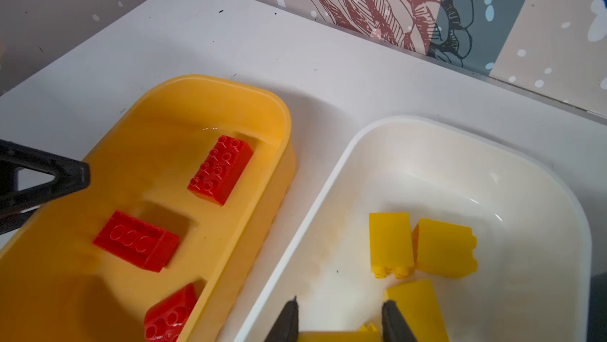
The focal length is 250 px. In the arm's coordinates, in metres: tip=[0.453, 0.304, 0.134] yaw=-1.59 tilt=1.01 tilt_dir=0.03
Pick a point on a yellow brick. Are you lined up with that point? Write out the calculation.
Yellow brick: at (389, 227)
Going straight down, the gripper lands at: (352, 324)
Gap right in the image ≈ 0.031 m
Gap up in the image ≈ 0.061 m
Image right, in the arm's axes = (cos(yaw), sin(yaw)) = (cos(-1.59), sin(-1.59)) = (-0.019, -1.000)
Image up, in the arm's axes = (-sin(yaw), cos(yaw)) = (1.000, -0.019)
Move = gap right × image right + gap up × image up = 0.031 × (-0.019, -1.000) + 0.061 × (1.000, -0.019) = (0.060, -0.032) m
New position = tip + move = (0.453, 0.304) + (0.060, -0.032) = (0.513, 0.272) m
Distance to move = √(0.060² + (-0.032)²) = 0.068 m
Lined up (within 0.02 m)? 0.068 ≥ 0.02, so no
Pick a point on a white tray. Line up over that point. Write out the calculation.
White tray: at (415, 166)
Going straight down, the gripper lands at: (352, 324)
Gap right in the image ≈ 0.063 m
Gap up in the image ≈ 0.121 m
Image right, in the arm's axes = (cos(yaw), sin(yaw)) = (cos(-1.59), sin(-1.59)) = (-0.019, -1.000)
Image up, in the arm's axes = (-sin(yaw), cos(yaw)) = (1.000, -0.019)
Move = gap right × image right + gap up × image up = 0.063 × (-0.019, -1.000) + 0.121 × (1.000, -0.019) = (0.120, -0.065) m
New position = tip + move = (0.453, 0.304) + (0.120, -0.065) = (0.573, 0.239) m
Distance to move = √(0.120² + (-0.065)²) = 0.136 m
Lined up before moving (within 0.02 m)? 0.136 ≥ 0.02, so no
